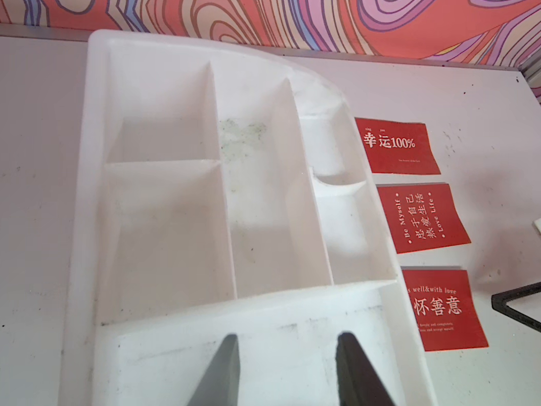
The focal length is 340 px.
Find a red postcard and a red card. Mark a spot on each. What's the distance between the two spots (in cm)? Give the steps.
Red postcard: pixel (418, 206), depth ≈ 52.9 cm
Red card: pixel (438, 289), depth ≈ 47.4 cm
Difference across the image ≈ 10.0 cm
Depth difference = 52.9 - 47.4 = 5.5 cm
Straight-line distance = √(difference across the image² + depth difference²) = √(10.0² + 5.5²) = 11.4 cm
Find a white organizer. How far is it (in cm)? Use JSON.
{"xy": [274, 189], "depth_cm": 22.8}
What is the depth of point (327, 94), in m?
0.250
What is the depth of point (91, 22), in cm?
50.1
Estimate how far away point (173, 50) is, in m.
0.192
